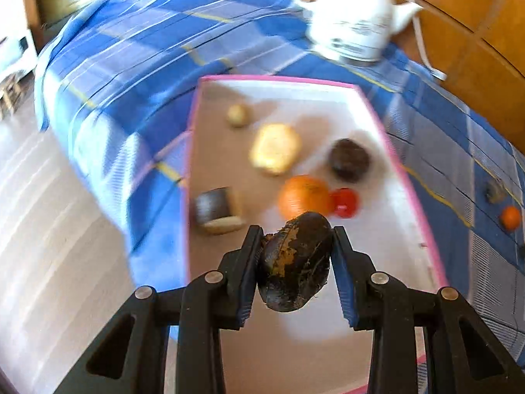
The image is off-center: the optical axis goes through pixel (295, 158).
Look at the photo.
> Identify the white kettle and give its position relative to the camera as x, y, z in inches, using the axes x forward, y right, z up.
[12.3, 3.8, 9.6]
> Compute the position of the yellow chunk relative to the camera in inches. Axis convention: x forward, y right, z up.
[7.8, -0.7, 0.6]
